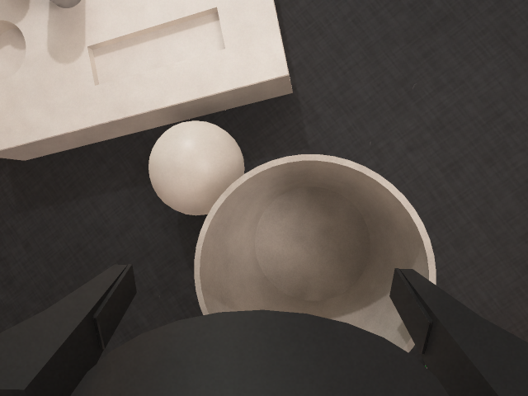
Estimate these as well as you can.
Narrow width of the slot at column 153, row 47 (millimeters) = 25
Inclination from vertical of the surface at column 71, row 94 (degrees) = 90
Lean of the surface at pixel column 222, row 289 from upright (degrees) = 4
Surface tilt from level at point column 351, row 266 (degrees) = 0
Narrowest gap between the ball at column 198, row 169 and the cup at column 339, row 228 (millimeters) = 9
